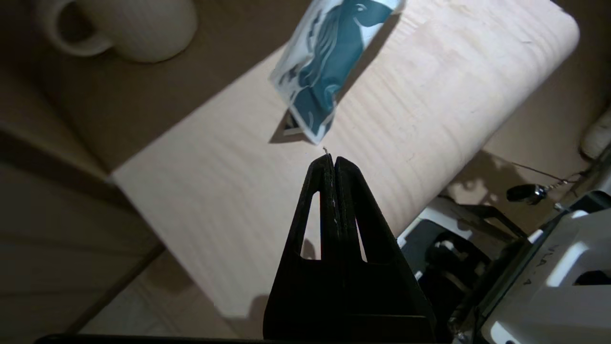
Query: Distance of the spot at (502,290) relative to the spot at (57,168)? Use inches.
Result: ~18.1 in
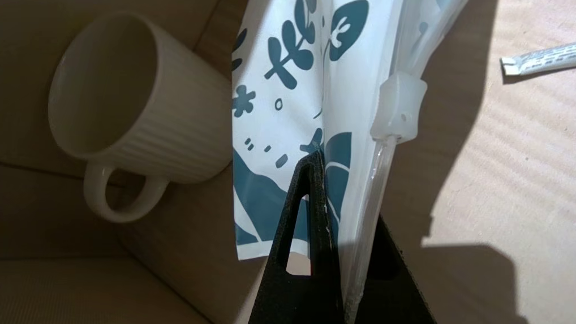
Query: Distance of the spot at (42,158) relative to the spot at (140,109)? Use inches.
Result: ~2.6 in
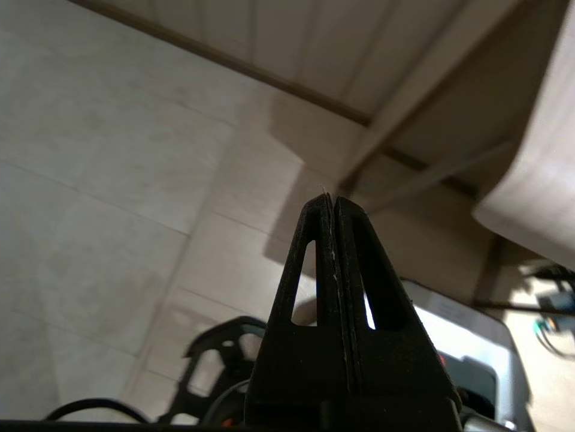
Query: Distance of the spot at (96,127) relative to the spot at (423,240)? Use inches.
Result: ~37.1 in
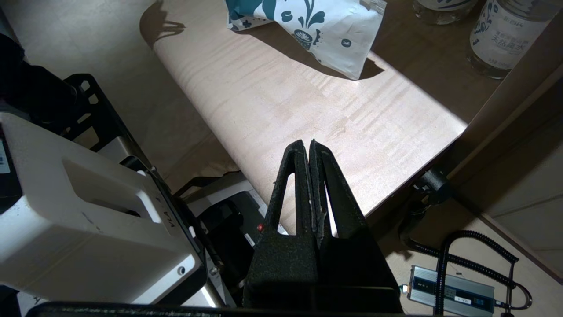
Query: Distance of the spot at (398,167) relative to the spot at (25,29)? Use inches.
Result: ~111.1 in
